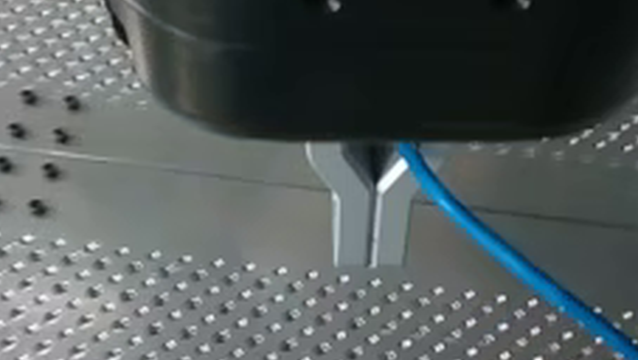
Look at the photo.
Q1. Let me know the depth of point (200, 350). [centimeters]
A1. 50.1cm.

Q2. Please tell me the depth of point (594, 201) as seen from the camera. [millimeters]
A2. Around 594mm.

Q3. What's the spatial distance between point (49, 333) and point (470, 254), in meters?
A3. The distance is about 0.267m.

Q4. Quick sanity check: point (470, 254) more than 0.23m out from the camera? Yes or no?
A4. yes

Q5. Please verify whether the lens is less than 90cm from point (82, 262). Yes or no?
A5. yes

